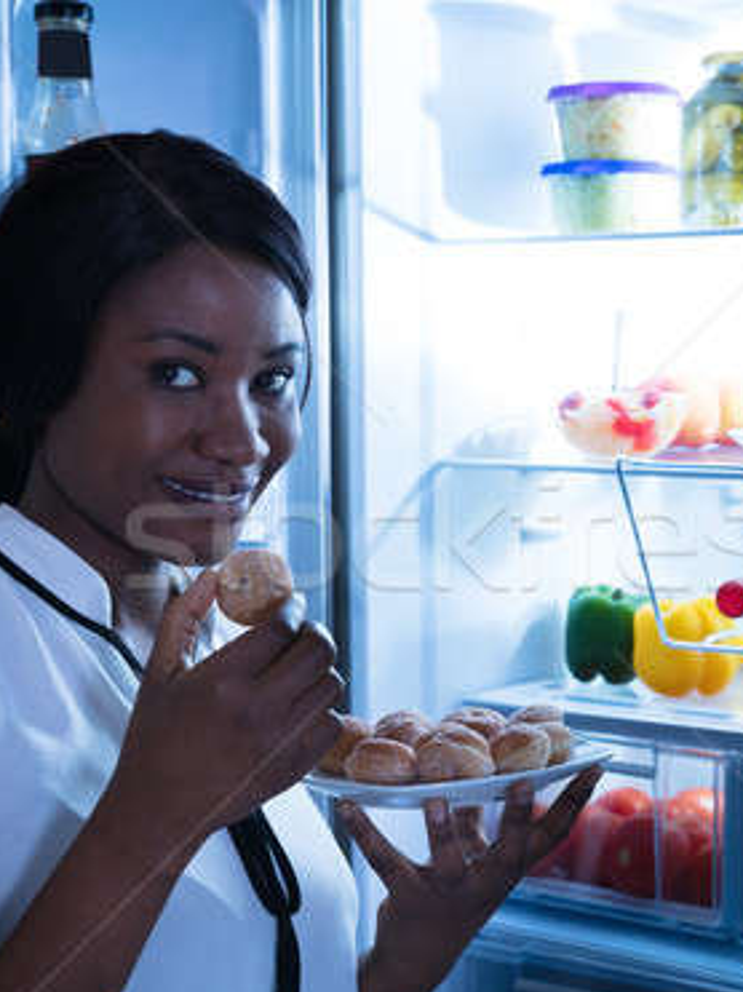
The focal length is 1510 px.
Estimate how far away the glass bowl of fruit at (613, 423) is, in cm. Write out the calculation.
Opposite edges: (557, 419), (685, 414)
Actual size ~ 16.8 cm
Size in pixels = sqrt((685 - 557)**2 + (419 - 414)**2) = 128 px
Distance from the camera = focal length * actual size / size in pixels = 1510 * 16.8 / 128 = 198.2 cm
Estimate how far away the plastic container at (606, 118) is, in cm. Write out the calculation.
Opposite edges: (552, 119), (680, 124)
Actual size ~ 16.8 cm
Size in pixels = sqrt((680 - 552)**2 + (124 - 119)**2) = 128 px
Distance from the camera = focal length * actual size / size in pixels = 1510 * 16.8 / 128 = 198.2 cm
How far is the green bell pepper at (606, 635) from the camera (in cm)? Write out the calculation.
Opposite edges: (604, 584), (604, 683)
Actual size ~ 13.8 cm
Size in pixels = 683 - 584 = 99 px
Distance from the camera = focal length * actual size / size in pixels = 1510 * 13.8 / 99 = 210.5 cm
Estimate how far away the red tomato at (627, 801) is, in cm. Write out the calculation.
Opposite edges: (600, 808), (648, 792)
Actual size ~ 6.8 cm
Size in pixels = sqrt((648 - 600)**2 + (808 - 792)**2) = 51 px
Distance from the camera = focal length * actual size / size in pixels = 1510 * 6.8 / 51 = 201.3 cm
